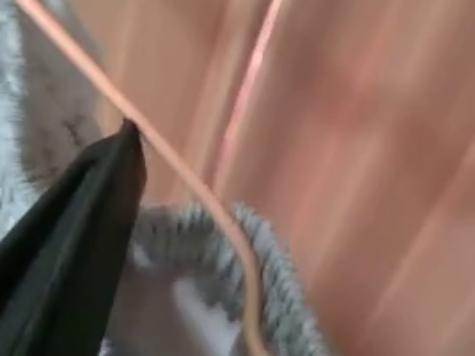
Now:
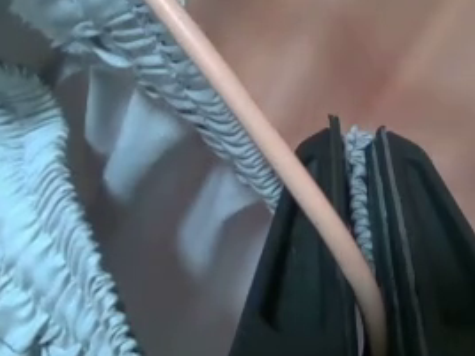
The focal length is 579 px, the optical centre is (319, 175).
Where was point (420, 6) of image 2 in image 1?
out of view
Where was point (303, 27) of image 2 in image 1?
[373, 121]
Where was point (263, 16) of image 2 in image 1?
[334, 113]
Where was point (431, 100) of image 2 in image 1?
out of view
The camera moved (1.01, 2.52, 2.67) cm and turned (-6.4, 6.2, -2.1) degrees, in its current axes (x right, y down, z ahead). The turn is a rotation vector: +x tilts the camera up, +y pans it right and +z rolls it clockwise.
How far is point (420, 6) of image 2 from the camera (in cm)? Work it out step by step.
In image 1: out of view, so can't triangulate
Estimated depth ~ 52.4 cm
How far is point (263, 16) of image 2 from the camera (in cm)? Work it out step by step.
In image 1: (334, 113)
Lens distortion: small
Corrected for the turn = (334, 113) rotated by (6.4, -6.2, 2.1) degrees = (274, 46)
Parallax in y = 46 - 16 = 30 px
Pixels from centre = 46 - 175 = -129 px
Depth = (focal length * move down - pixels from centre * move ahead) / parallax = (579 * 2.52 - (-129) * 2.67) / 30 = (1459.08 - (-344.43)) / 30 = 1803.51 / 30 = 60.1 cm
